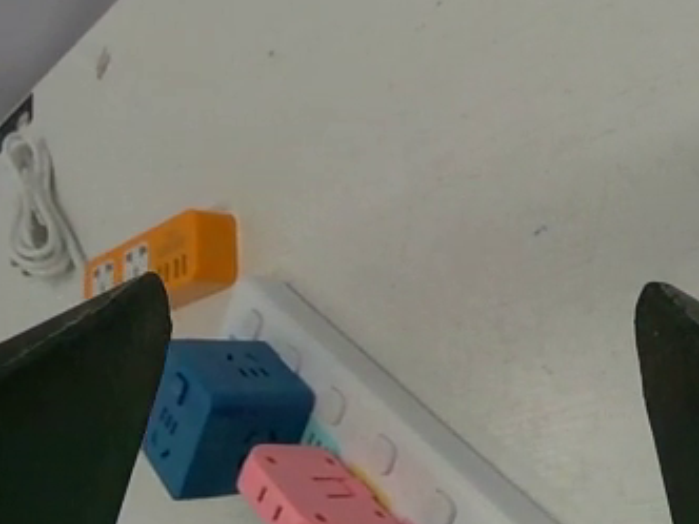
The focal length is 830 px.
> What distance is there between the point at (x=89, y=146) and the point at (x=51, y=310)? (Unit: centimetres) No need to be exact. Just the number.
15
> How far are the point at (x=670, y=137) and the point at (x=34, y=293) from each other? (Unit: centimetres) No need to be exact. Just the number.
65
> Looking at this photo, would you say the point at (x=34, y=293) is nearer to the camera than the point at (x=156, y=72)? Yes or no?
no
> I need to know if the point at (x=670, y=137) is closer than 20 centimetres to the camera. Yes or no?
no
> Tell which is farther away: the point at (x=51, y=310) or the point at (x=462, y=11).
point at (x=51, y=310)
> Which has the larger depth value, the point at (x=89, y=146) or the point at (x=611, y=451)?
point at (x=89, y=146)
